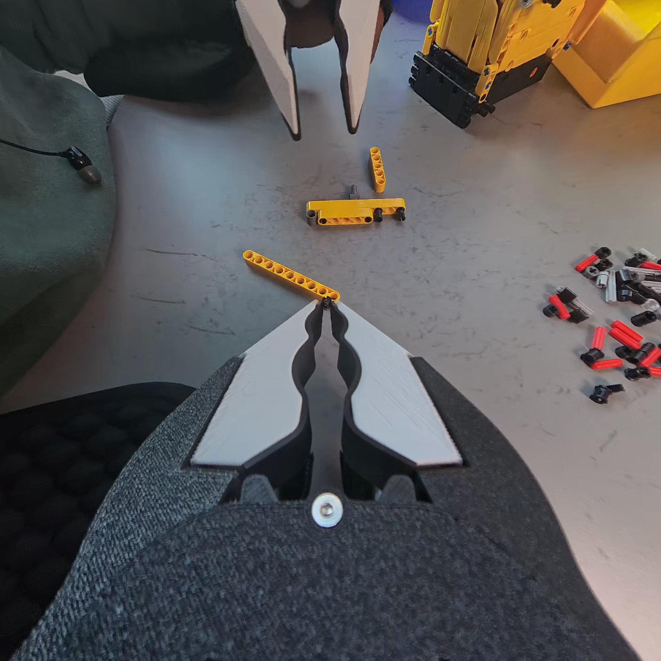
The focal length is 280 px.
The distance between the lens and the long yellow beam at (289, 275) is 0.182 m.
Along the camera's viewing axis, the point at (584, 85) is 0.238 m out.
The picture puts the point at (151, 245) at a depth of 0.197 m.
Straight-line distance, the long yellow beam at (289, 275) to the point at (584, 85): 0.306 m.
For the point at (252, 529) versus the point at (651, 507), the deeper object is the point at (651, 507).
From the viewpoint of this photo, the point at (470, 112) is 0.224 m away.
